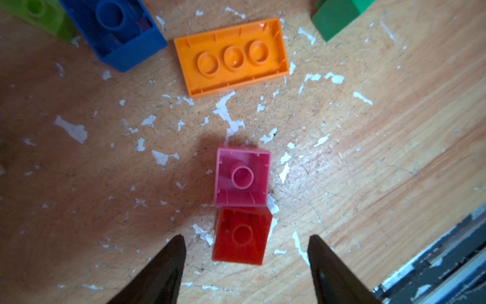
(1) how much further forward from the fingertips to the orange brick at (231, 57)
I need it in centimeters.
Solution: Approximately 5.5cm.
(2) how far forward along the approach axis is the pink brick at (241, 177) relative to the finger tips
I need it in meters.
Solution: Still 0.023m.
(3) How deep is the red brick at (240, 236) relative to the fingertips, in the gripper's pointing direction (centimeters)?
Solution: About 1.1cm, forward only.
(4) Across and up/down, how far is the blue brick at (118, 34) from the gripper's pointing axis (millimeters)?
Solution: Shift 65mm left and 97mm up.
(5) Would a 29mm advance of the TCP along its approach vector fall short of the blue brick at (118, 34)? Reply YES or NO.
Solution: YES
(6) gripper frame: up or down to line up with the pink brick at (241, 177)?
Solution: It's up.
